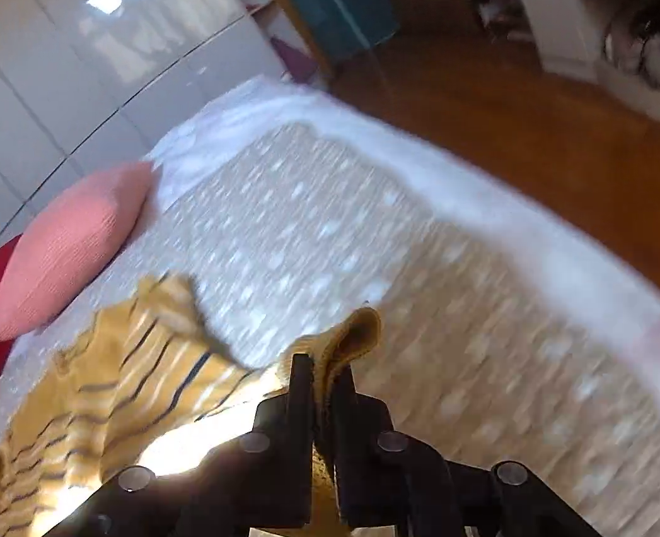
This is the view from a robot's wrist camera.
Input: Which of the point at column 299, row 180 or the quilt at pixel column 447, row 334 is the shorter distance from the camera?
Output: quilt at pixel column 447, row 334
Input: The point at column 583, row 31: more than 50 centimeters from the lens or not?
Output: yes
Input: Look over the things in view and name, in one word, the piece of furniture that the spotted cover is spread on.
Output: Bed
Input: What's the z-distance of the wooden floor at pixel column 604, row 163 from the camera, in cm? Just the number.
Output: 85
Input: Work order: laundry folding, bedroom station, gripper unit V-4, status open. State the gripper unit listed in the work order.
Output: V-4
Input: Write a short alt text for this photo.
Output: A black gripper holds part of a striped yellow garment over a bed.
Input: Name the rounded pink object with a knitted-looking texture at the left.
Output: A pink cushion
